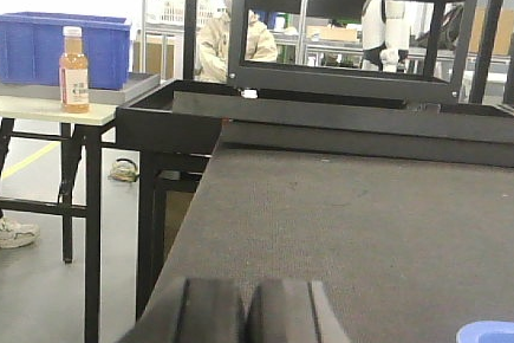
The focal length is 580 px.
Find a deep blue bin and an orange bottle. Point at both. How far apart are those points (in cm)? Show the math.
Deep blue bin: pixel (28, 41), depth: about 142.9 cm
Orange bottle: pixel (73, 63), depth: about 129.8 cm
Offset in the image plane: about 16.5 cm
Depth offset = 142.9 - 129.8 = 13.1 cm
Straight-line distance = sqrt(offset in the image plane^2 + depth offset^2) = sqrt(16.5^2 + 13.1^2) = 21.1 cm
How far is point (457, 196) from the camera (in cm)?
81.2
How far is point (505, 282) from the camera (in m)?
0.56
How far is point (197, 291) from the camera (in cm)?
10.6
